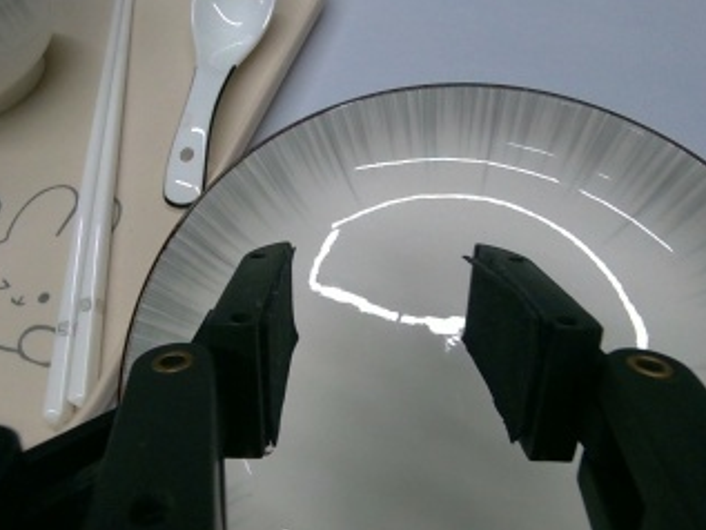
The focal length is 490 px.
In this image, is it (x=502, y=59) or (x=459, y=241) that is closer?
(x=459, y=241)

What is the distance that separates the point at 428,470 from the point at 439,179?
9.8 cm

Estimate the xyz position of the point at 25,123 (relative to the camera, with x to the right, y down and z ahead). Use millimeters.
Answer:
(-157, -68, 226)

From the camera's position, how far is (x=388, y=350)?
0.517ft

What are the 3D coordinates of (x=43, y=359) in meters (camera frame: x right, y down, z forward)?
(-0.111, 0.034, 0.169)

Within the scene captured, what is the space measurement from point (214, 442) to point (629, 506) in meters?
0.05

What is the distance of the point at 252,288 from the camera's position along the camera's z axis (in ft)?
0.28

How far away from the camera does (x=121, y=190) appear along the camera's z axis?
20.1 centimetres

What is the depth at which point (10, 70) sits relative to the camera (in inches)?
8.03

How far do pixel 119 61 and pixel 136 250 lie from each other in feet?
0.37

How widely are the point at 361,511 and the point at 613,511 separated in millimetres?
87

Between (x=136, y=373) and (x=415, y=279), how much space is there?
0.368 ft

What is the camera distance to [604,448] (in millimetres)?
69

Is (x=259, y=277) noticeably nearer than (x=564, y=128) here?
Yes

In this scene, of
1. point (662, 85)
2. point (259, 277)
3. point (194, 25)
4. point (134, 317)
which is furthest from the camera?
point (194, 25)

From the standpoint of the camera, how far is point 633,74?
0.676ft

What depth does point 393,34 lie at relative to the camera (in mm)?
231

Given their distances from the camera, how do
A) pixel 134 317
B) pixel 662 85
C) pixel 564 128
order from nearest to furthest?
pixel 134 317 → pixel 564 128 → pixel 662 85

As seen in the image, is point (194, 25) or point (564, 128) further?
point (194, 25)

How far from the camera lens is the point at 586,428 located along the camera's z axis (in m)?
0.07

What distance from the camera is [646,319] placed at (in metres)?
0.15

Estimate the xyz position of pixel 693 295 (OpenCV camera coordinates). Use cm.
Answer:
(9.9, 0.9, 14.3)

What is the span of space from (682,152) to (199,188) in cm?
16.4
